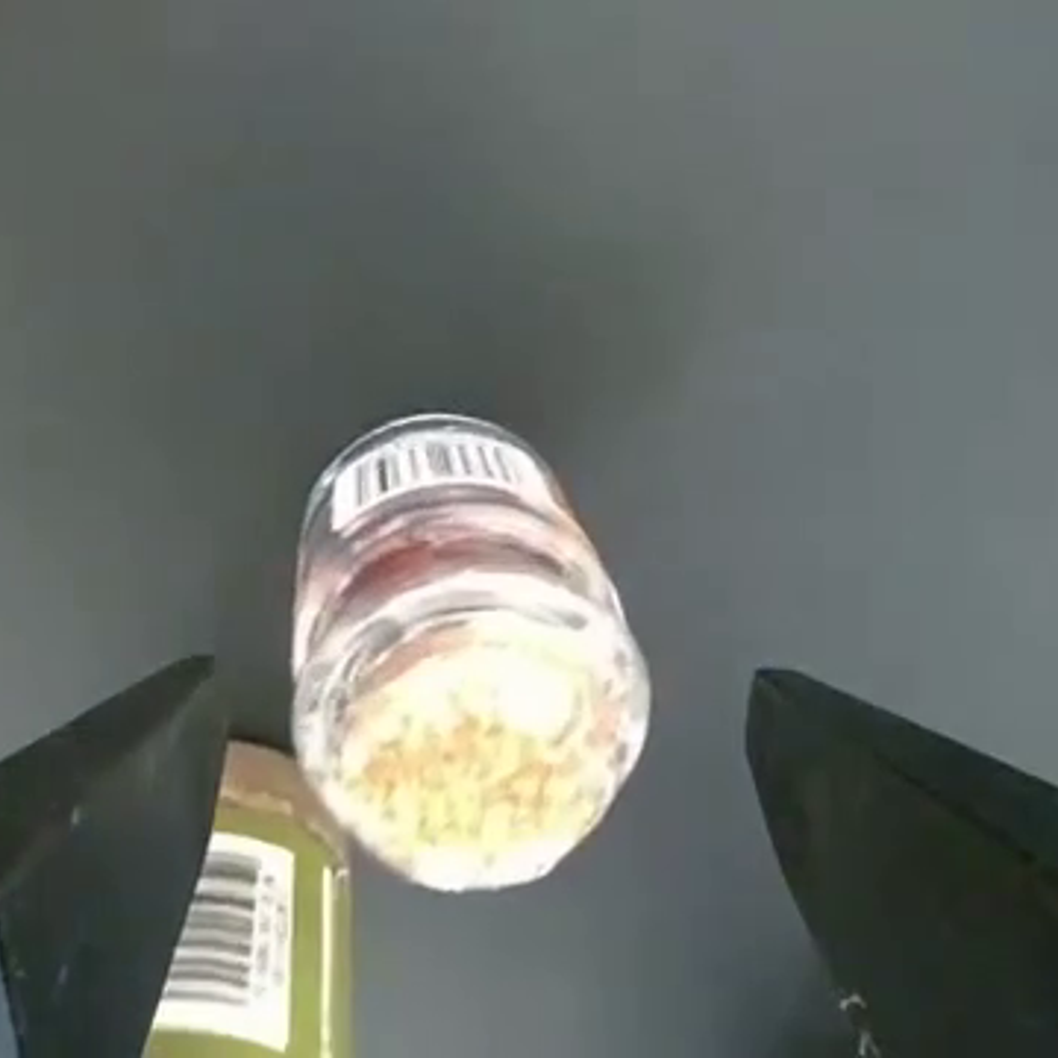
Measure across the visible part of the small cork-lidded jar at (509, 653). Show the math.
Real span ≈ 3.9 cm
Opposite edges: (292, 653), (642, 653)
Span in pixels = 642 - 292 = 350 px
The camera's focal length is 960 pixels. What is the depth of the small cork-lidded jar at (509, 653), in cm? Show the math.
Depth = focal length × real span / span in pixels = 960 × 3.9 / 350 = 10.7 cm
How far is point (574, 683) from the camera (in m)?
0.099
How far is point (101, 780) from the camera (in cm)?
7.3
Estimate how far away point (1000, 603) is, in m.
0.165
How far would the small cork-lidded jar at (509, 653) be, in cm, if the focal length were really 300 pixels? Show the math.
Depth = focal length × real span / span in pixels = 300 × 3.9 / 350 = 3.3 cm
